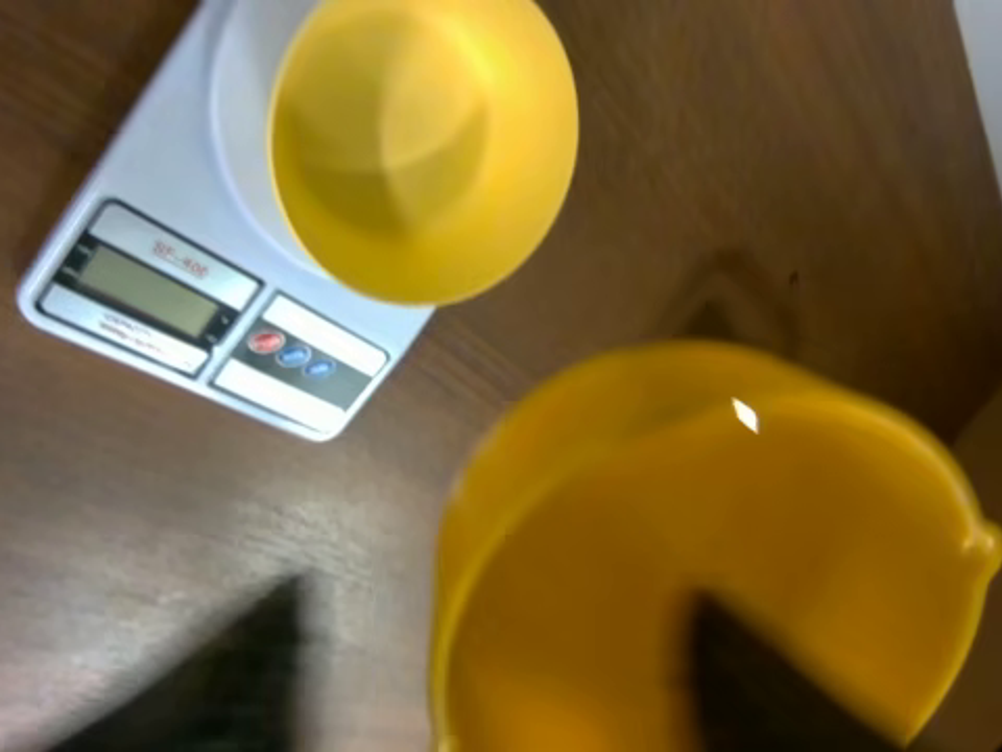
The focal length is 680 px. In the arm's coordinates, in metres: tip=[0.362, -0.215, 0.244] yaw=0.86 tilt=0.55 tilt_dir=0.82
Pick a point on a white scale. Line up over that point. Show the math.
White scale: at (174, 280)
Spot straight below the gripper: (200, 233)
Offset right in the image ≈ -0.013 m
Offset up in the image ≈ -0.019 m
Image right, in the arm's axes = (cos(yaw), sin(yaw)) = (cos(0.86), sin(0.86)) = (0.652, 0.758)
Image up, in the arm's axes = (-sin(yaw), cos(yaw)) = (-0.758, 0.652)
Move = offset right × image right + offset up × image up = -0.013 × (0.652, 0.758) + (-0.019) × (-0.758, 0.652) = (0.006, -0.022) m
Goal = tip + move = (0.362, -0.215) + (0.006, -0.022) = (0.368, -0.237) m
Distance to move = √(0.006² + (-0.022)²) = 0.023 m
Lined up before moving (within 0.02 m)? 0.023 ≥ 0.02, so no
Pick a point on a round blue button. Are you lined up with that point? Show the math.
Round blue button: at (293, 356)
Spot straight below the gripper: (200, 233)
Offset right in the image ≈ 0.030 m
Offset up in the image ≈ -0.064 m
Image right, in the arm's axes = (cos(yaw), sin(yaw)) = (cos(0.86), sin(0.86)) = (0.652, 0.758)
Image up, in the arm's axes = (-sin(yaw), cos(yaw)) = (-0.758, 0.652)
Move = offset right × image right + offset up × image up = 0.030 × (0.652, 0.758) + (-0.064) × (-0.758, 0.652) = (0.068, -0.019) m
Goal = tip + move = (0.362, -0.215) + (0.068, -0.019) = (0.430, -0.234) m
Distance to move = √(0.068² + (-0.019)²) = 0.071 m
Lined up (within 0.02 m)? 0.071 ≥ 0.02, so no
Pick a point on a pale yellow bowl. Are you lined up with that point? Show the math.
Pale yellow bowl: at (424, 115)
Spot straight below the gripper: (200, 233)
Offset right in the image ≈ 0.090 m
Offset up in the image ≈ 0.042 m
Image right, in the arm's axes = (cos(yaw), sin(yaw)) = (cos(0.86), sin(0.86)) = (0.652, 0.758)
Image up, in the arm's axes = (-sin(yaw), cos(yaw)) = (-0.758, 0.652)
Move = offset right × image right + offset up × image up = 0.090 × (0.652, 0.758) + 0.042 × (-0.758, 0.652) = (0.027, 0.096) m
Goal = tip + move = (0.362, -0.215) + (0.027, 0.096) = (0.389, -0.119) m
Distance to move = √(0.027² + 0.096²) = 0.100 m
Lined up (within 0.02 m)? 0.100 ≥ 0.02, so no
